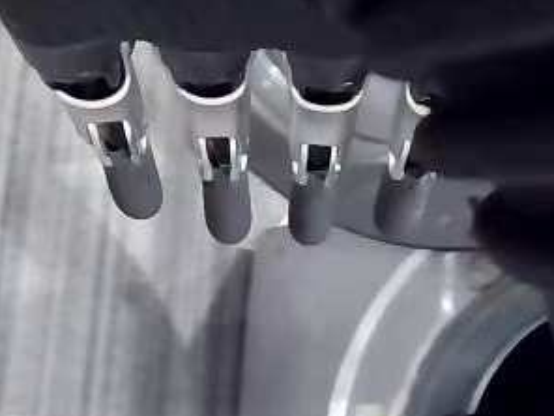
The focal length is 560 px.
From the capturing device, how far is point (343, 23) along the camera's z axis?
76mm

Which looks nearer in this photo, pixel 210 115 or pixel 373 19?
pixel 373 19

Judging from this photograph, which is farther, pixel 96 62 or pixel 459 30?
pixel 96 62

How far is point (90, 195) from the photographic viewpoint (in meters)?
0.633

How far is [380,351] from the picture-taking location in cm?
55.8

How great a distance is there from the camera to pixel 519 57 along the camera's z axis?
61mm

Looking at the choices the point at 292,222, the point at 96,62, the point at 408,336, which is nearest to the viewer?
the point at 96,62

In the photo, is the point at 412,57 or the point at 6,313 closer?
the point at 412,57

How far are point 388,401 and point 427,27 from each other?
51.9 cm

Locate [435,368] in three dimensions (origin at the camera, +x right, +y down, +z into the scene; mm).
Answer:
(147, 148, 499)

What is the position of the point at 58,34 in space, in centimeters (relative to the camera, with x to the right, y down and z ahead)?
(-3.3, -2.6, 9.9)

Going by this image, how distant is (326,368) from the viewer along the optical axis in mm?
615

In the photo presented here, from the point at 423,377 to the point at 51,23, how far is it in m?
0.480

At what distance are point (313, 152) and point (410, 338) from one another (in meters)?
0.418

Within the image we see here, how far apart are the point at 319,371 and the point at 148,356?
0.188m

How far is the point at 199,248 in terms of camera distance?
0.679 m

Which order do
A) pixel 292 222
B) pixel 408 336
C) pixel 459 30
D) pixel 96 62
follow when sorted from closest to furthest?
pixel 459 30, pixel 96 62, pixel 292 222, pixel 408 336

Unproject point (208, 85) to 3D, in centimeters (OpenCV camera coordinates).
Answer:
(-1.5, -2.6, 13.6)

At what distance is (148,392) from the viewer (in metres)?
0.600

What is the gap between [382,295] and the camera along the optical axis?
1.894 feet

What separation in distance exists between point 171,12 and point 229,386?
0.602 metres

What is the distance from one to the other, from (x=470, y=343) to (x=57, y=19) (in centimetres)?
46.8

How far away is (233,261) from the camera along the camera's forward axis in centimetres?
69.3
